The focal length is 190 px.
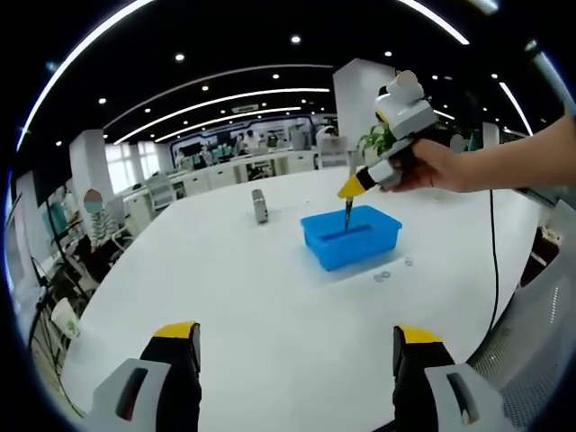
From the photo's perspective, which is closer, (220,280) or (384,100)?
(384,100)

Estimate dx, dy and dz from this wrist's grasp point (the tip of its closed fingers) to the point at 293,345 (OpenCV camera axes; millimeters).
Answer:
(-9, 71, 81)

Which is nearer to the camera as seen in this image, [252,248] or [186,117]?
[252,248]

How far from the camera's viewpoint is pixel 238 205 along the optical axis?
680 mm

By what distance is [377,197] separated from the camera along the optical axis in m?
0.61

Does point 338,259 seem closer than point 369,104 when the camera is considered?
Yes

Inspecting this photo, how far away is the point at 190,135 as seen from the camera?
14.700 feet

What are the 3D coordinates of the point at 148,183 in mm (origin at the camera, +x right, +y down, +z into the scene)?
(-2266, -786, 2142)

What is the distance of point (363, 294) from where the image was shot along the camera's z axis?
0.25 metres

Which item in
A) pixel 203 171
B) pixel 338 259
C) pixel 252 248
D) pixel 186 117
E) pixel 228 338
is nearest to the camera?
pixel 228 338

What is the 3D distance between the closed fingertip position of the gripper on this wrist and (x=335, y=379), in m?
0.10

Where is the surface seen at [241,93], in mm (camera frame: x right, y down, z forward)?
(-1376, -3454, 3517)

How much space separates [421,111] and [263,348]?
33.8 cm

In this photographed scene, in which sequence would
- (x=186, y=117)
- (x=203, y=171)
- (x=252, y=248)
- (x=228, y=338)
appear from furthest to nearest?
(x=186, y=117), (x=203, y=171), (x=252, y=248), (x=228, y=338)

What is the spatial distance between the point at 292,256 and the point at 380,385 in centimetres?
26.7

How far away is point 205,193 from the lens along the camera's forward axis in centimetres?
97.3

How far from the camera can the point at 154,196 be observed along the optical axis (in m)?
2.24

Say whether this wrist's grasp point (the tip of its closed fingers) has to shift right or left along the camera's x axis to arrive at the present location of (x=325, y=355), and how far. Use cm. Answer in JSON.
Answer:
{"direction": "right", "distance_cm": 2.7}

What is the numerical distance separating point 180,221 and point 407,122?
73.5cm

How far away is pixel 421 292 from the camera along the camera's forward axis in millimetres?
232

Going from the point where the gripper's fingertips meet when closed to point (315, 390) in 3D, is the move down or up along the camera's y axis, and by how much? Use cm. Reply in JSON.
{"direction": "down", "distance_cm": 9.8}

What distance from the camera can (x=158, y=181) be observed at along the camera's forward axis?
7.192 feet

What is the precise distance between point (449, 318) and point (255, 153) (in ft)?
16.19

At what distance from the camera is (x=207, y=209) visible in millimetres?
701

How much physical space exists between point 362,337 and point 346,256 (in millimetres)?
142

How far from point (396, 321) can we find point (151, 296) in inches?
16.45

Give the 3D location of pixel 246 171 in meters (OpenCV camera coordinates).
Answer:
(-1.376, -1.679, 4.694)
